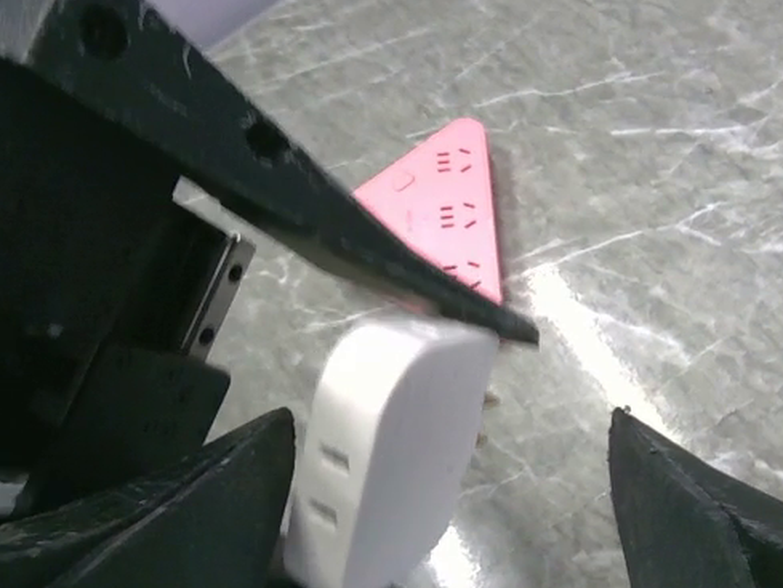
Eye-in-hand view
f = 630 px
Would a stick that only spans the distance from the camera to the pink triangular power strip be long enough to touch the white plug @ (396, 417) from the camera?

yes

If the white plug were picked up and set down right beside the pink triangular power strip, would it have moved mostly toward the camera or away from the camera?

away from the camera

